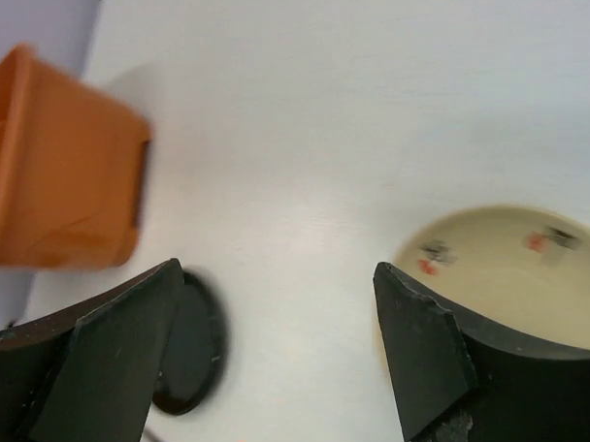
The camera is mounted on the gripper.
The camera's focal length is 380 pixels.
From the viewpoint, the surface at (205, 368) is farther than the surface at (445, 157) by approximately 98 millimeters.
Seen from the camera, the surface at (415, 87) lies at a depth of 301 millimeters.
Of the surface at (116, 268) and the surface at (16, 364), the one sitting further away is the surface at (116, 268).
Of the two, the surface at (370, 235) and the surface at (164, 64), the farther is the surface at (164, 64).
